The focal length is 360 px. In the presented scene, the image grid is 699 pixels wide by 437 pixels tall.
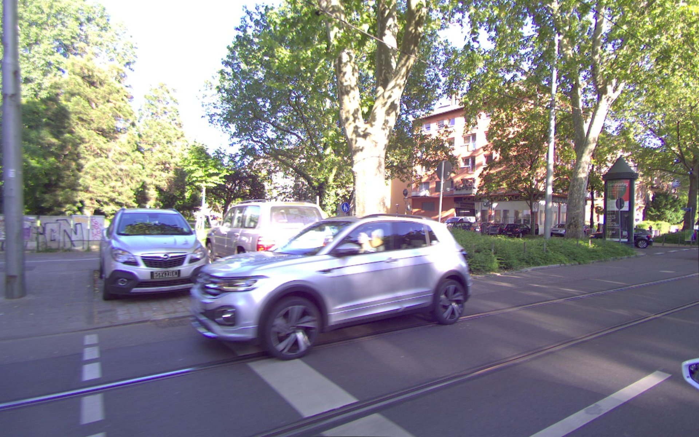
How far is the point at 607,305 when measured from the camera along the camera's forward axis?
6.59m

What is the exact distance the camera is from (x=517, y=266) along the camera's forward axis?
1244cm

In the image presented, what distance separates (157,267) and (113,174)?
33695 millimetres

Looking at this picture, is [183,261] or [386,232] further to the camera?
[183,261]

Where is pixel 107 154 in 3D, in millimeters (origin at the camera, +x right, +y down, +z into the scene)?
(-22271, -5830, 32659)

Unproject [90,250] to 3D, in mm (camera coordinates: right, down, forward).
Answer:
(-9283, 997, 12694)

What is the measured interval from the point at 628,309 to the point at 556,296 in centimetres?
118

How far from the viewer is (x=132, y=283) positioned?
6159 millimetres

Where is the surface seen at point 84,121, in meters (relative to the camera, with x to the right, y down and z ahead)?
(-23.21, -8.27, 31.10)

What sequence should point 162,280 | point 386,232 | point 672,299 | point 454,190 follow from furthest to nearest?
point 454,190 > point 672,299 > point 162,280 > point 386,232

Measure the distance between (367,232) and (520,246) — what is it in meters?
11.2

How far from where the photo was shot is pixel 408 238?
205 inches

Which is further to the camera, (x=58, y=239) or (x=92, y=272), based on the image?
(x=58, y=239)

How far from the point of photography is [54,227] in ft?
40.6

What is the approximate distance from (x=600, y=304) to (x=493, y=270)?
4.84 m

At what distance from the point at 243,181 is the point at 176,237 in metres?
38.5

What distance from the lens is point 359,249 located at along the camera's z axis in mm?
4506

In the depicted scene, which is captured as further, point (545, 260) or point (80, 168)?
point (80, 168)

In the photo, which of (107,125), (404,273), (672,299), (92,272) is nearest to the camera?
(404,273)

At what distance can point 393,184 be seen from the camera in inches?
2403

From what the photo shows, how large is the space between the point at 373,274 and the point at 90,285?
21.2 ft

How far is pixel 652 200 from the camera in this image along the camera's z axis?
61204 millimetres

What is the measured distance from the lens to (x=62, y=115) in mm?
29259
